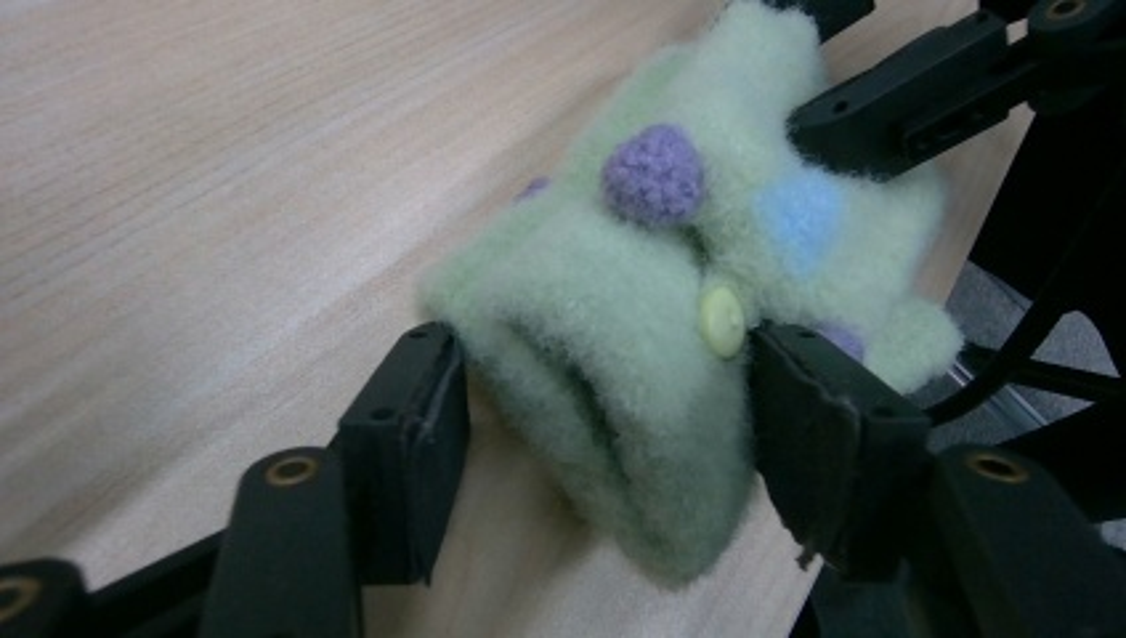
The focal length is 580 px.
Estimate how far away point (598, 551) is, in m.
0.11
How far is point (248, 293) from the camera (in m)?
0.10
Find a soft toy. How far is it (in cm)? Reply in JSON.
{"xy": [686, 237], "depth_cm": 10.4}
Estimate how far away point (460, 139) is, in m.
0.13
